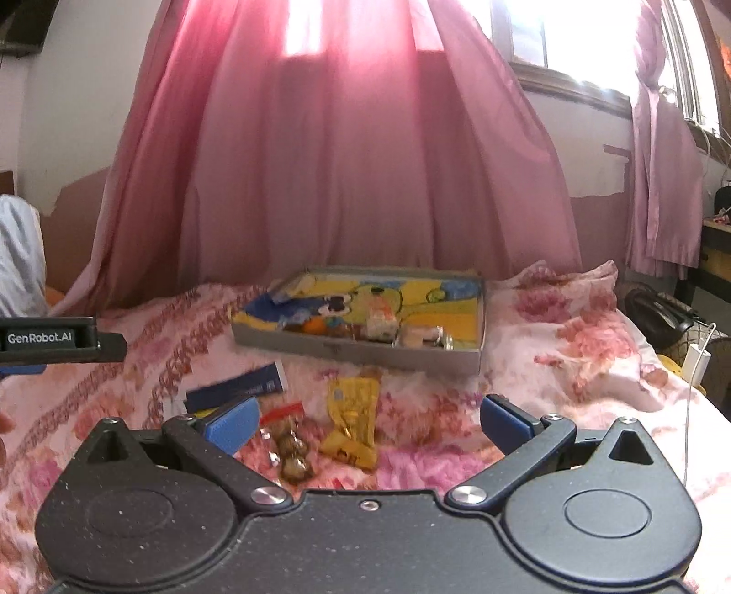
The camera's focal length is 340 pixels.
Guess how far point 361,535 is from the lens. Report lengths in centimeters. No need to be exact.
That's 5 centimeters.

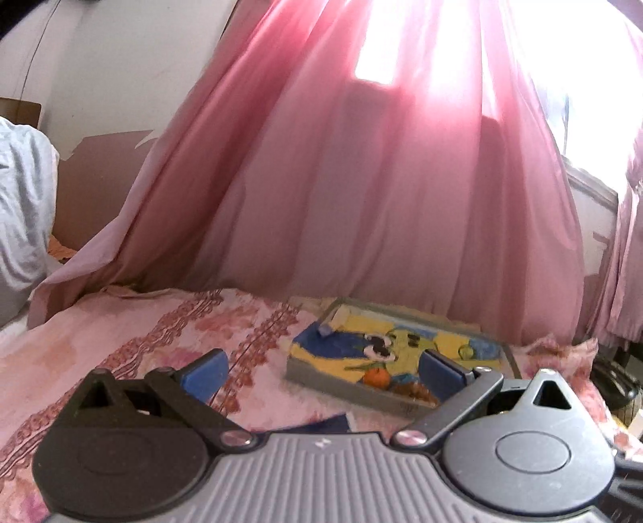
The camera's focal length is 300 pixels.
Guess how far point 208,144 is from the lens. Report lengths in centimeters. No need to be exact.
That's 49 centimeters.

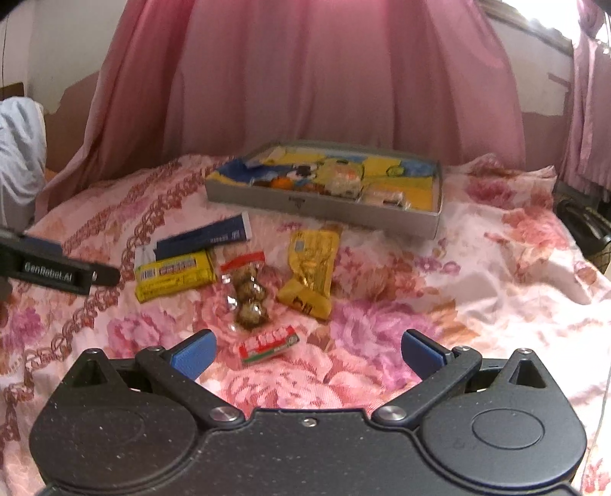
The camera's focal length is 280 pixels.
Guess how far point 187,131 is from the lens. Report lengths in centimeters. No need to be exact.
That's 62 centimeters.

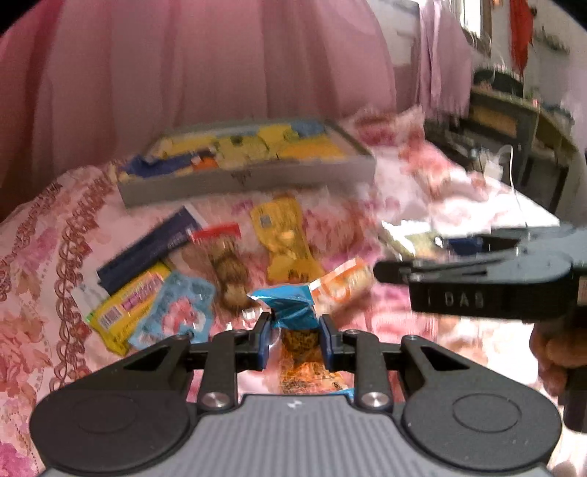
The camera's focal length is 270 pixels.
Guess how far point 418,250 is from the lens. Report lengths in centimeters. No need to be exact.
That's 19 centimeters.

